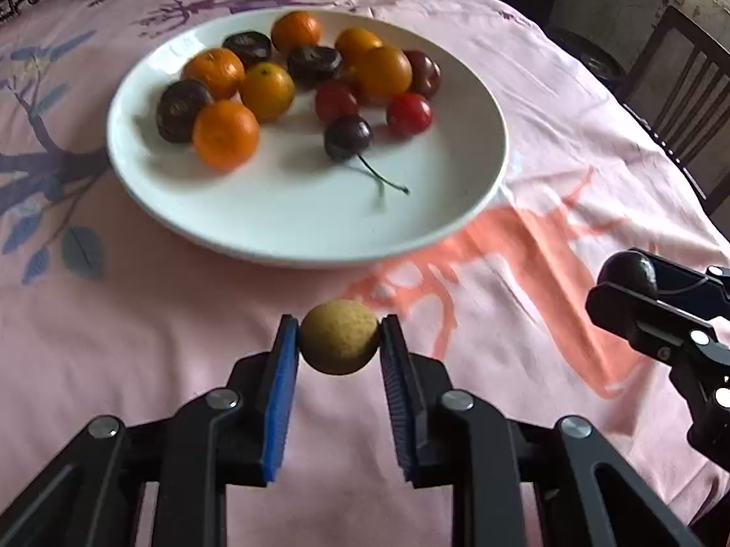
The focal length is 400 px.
What's nearer the camera in this picture, the dark fruit at pixel (627,275) or the stemmed cherry at pixel (347,138)? -> Going with the dark fruit.
How much distance separates the camera from the plate at pixel (306,228)? -> 20.6 cm from the camera.
Nearer to camera: the small tan fruit at pixel (339,345), or the pink cloth at pixel (16,363)? -> The small tan fruit.
